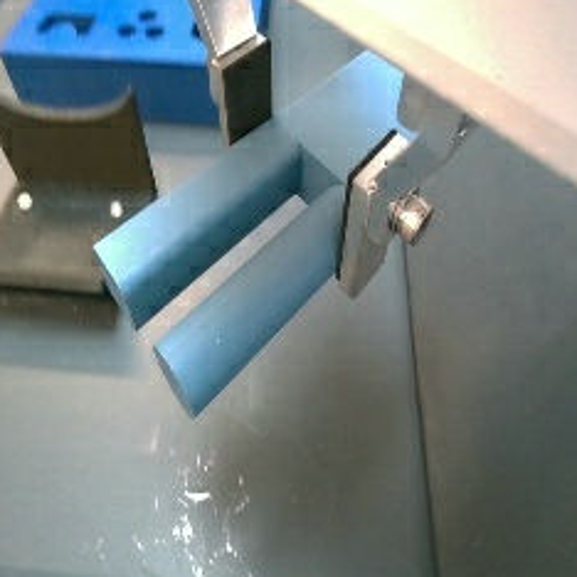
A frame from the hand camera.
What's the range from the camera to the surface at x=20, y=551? Estimated at 20.0 cm.
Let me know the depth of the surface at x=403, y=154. Close to 10.2 cm.
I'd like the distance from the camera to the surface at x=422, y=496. Around 22.1 cm.
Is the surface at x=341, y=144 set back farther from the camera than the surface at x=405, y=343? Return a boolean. false
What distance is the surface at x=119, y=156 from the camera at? Estimated at 29.8 cm.
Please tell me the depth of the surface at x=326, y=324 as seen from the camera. Somewhere near 27.2 cm.
